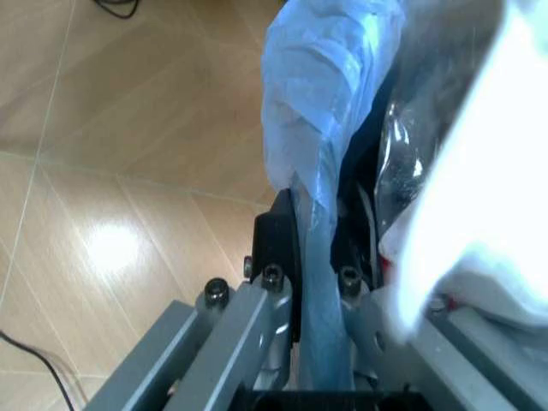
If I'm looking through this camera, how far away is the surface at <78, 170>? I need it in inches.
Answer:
30.7 in.
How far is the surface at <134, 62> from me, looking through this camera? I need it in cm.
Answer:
86.6 cm.
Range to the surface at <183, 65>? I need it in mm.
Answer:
903 mm.
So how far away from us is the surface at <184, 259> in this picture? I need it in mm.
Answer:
812 mm.
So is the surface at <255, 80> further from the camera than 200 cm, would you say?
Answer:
Nope.
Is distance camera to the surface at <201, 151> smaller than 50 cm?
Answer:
Nope.
